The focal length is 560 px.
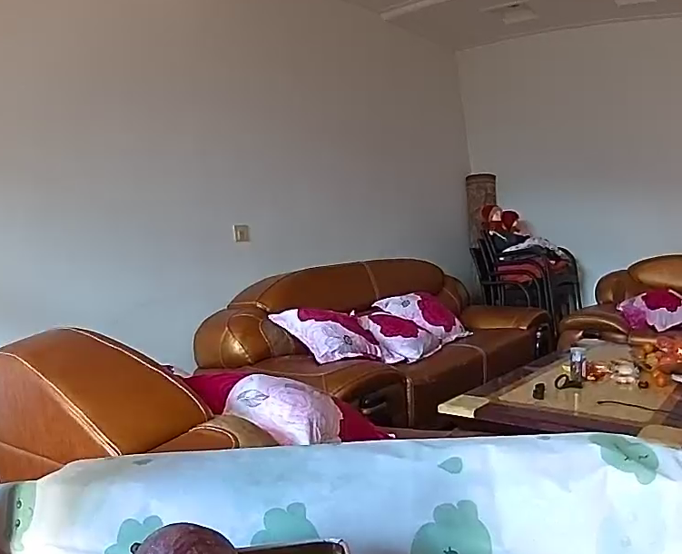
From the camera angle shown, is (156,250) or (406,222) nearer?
(156,250)

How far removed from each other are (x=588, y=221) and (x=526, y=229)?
528 millimetres

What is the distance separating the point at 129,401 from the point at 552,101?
4.21 m

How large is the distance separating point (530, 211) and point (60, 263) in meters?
3.54

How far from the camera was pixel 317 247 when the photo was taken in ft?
10.97

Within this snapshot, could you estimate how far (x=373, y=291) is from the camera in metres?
3.22

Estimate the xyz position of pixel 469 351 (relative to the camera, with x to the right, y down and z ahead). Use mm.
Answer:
(661, 369, 2817)

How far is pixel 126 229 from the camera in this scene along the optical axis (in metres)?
2.46

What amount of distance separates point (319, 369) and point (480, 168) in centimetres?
309.6

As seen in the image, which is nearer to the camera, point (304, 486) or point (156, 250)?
point (304, 486)

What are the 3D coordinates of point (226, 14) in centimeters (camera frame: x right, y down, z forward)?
(-62.4, -157.7, 298.5)

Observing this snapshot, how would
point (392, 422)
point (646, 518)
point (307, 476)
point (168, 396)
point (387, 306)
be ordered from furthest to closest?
point (387, 306)
point (392, 422)
point (168, 396)
point (307, 476)
point (646, 518)

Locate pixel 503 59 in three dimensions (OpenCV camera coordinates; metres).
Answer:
(1.384, -1.961, 4.485)

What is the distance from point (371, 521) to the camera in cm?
28.0

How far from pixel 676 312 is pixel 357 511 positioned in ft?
11.19

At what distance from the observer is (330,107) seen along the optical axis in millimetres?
3540

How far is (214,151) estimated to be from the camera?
2.86 metres

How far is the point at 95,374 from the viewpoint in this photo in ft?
3.78

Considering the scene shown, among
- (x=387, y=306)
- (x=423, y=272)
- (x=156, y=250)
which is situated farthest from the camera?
(x=423, y=272)

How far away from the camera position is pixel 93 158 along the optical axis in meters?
2.35

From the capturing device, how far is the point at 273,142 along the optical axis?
317.1 cm

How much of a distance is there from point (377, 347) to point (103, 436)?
1669 millimetres

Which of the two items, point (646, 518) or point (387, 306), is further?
point (387, 306)
